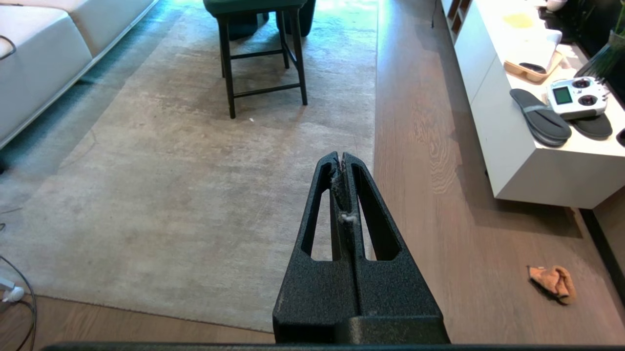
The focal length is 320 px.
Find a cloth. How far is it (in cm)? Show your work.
Pixel: (554, 282)
Opposite edges: (545, 290), (563, 267)
Span in pixels = √((563 - 545)² + (290 - 267)²) = 29 px
True span ≈ 10.5 cm
Distance from the camera = focal length · true span / span in pixels = 320 · 10.5 / 29 = 115.9 cm
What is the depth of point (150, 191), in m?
1.374
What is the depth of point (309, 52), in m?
2.067
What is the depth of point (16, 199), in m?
1.337
